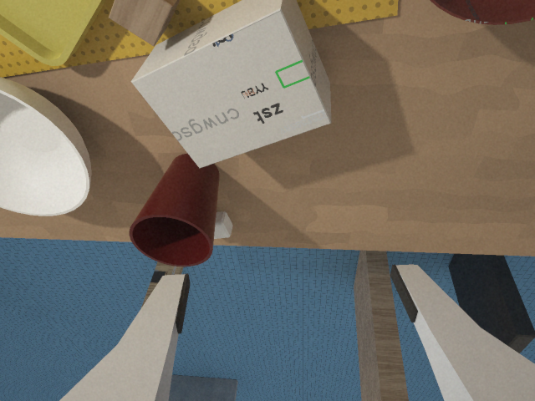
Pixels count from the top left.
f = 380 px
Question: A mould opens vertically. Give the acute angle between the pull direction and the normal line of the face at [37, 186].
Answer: 53 degrees

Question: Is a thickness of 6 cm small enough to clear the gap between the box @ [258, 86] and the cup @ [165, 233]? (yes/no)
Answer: no

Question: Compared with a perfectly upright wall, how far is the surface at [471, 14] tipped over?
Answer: 3 degrees

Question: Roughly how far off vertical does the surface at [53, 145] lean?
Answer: 89 degrees

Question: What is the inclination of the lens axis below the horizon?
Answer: 44 degrees

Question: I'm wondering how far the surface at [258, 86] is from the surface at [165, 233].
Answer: 19 cm

